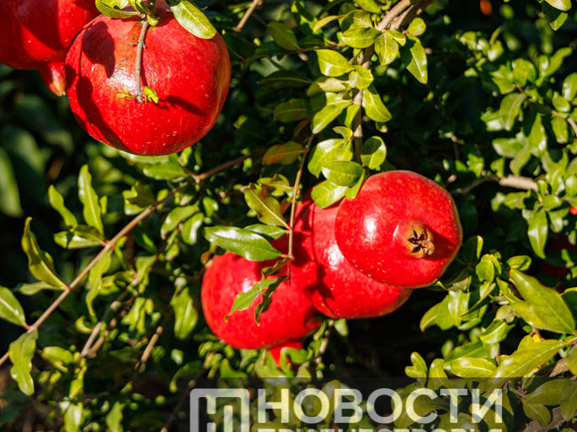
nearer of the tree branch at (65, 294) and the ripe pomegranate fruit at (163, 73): ripe pomegranate fruit
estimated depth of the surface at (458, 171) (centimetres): 75.1
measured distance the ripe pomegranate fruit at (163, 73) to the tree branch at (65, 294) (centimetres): 23.1
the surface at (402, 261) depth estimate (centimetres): 62.4
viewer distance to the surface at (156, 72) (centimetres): 58.3
